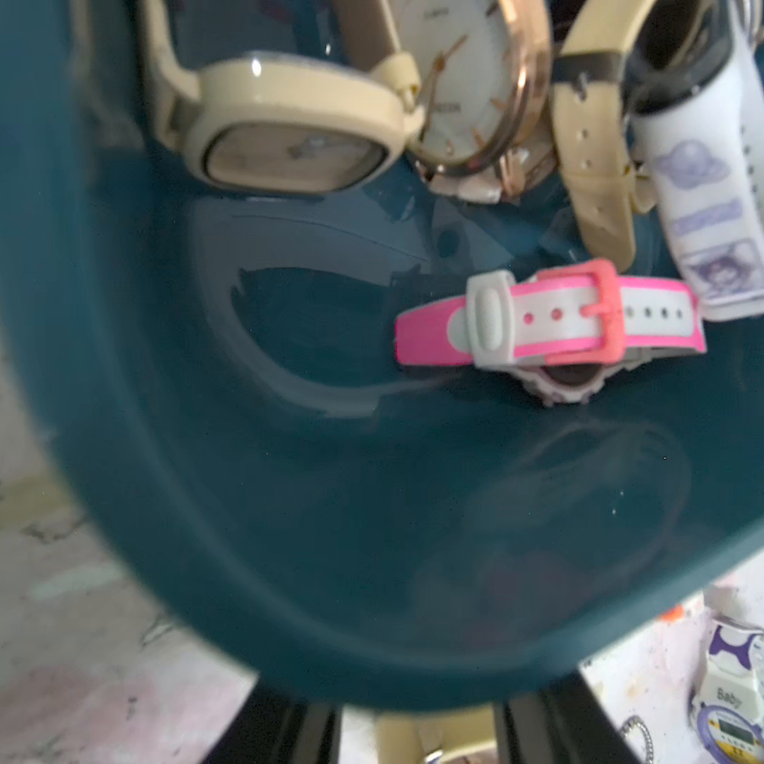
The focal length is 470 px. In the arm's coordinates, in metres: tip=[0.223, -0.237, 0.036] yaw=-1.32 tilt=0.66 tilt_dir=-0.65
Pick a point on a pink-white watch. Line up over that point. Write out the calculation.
Pink-white watch: pixel (549, 320)
Going straight down, the gripper lands at: (365, 542)
Error right in the picture ≈ 0.023 m
Error up in the picture ≈ 0.052 m
Picture right, in the arm's axes = (cos(yaw), sin(yaw)) = (cos(-1.32), sin(-1.32)) = (0.248, -0.969)
Picture up, in the arm's axes = (-sin(yaw), cos(yaw)) = (0.969, 0.248)
Move = error right × picture right + error up × picture up = 0.023 × (0.248, -0.969) + 0.052 × (0.969, 0.248) = (0.056, -0.009) m
Target = tip + move = (0.223, -0.237) + (0.056, -0.009) = (0.279, -0.246) m
Length of the move = √(0.056² + (-0.009)²) = 0.057 m
Lined up already (within 0.02 m)? 0.057 ≥ 0.02, so no
